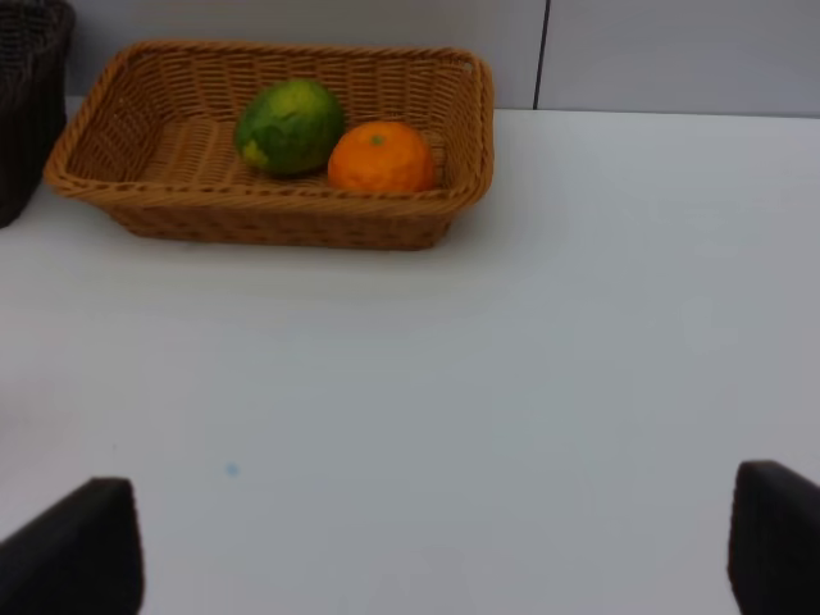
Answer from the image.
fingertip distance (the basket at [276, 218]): 0.424 meters.
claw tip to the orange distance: 0.426 meters.
